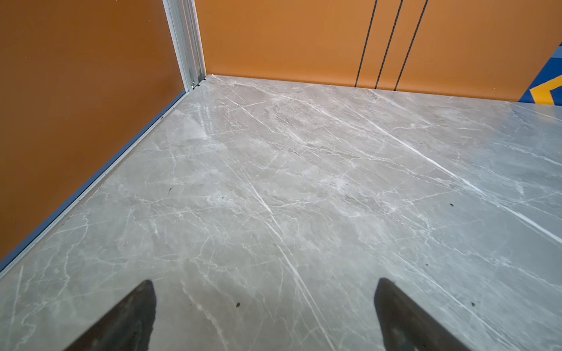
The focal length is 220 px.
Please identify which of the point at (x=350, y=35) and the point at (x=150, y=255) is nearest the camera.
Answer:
The point at (x=150, y=255).
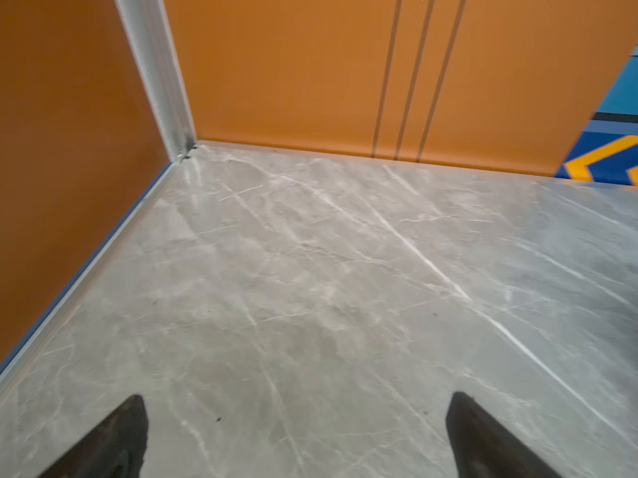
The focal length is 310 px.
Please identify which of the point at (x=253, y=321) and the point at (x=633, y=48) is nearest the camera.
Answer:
The point at (x=253, y=321).
